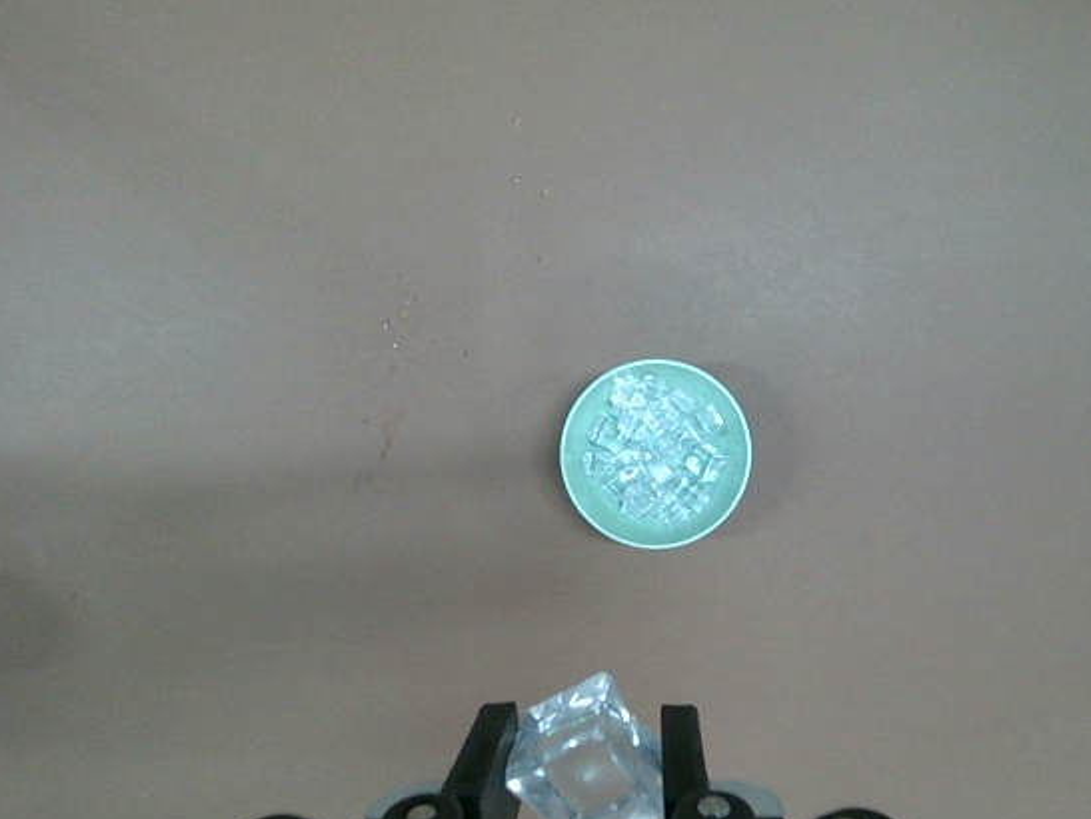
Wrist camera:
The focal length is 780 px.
### In this picture, how far from the camera is the ice seen at (582, 770)?
0.177 meters.

### How far would I have to move to get from the ice seen at (582, 770) to the green bowl seen at (600, 510) in a straight line?
0.394 meters.

### Does a 0.1 meters opening suffice to grasp the green bowl seen at (600, 510) across its width?
No.

